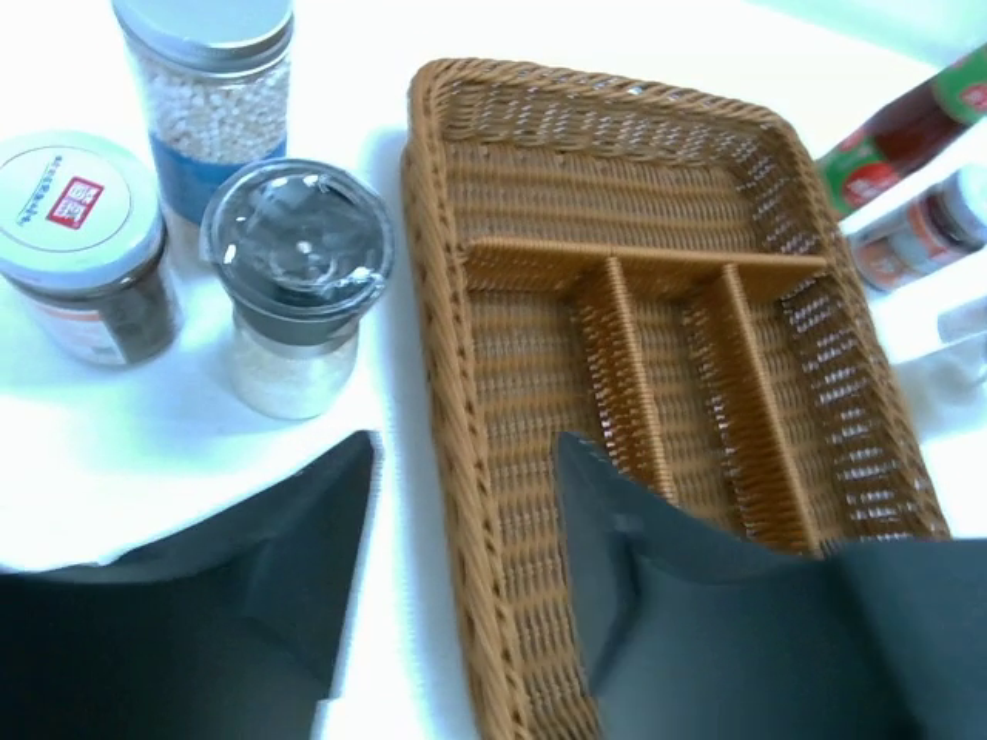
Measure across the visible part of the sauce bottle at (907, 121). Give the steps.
True size ≈ 4.8 cm
Edges: (893, 100), (931, 158)
Size in pixels = sqrt((931 - 893)^2 + (158 - 100)^2) = 69 px
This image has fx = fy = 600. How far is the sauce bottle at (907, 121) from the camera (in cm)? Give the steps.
Depth = focal length * true size / size in pixels = 600 * 4.8 / 69 = 41.7 cm
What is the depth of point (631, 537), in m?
0.080
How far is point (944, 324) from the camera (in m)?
0.510
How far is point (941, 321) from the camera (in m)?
0.512
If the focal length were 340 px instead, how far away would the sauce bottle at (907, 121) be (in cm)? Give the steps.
Depth = focal length * true size / size in pixels = 340 * 4.8 / 69 = 23.7 cm
